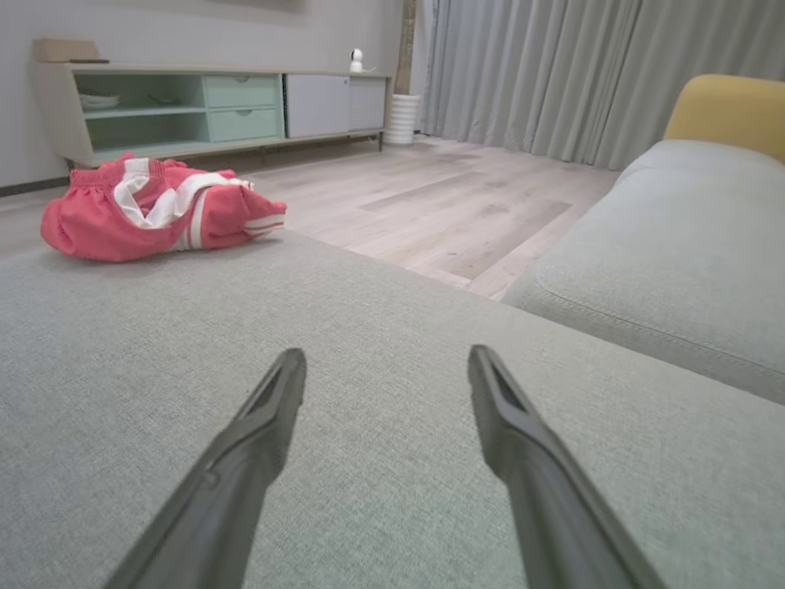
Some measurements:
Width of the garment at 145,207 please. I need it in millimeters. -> In reality, the garment at 145,207 is 88 millimetres wide.
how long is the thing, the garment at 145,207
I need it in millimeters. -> Based on the photo, the length of the garment at 145,207 is estimated at 204 millimetres.
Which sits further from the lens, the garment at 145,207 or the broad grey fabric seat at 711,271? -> As for the broad grey fabric seat at 711,271 and the garment at 145,207, the farther away is the broad grey fabric seat.
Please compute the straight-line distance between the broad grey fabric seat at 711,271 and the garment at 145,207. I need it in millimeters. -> Between the broad grey fabric seat at 711,271 and the garment at 145,207, the distance is 647 millimetres.
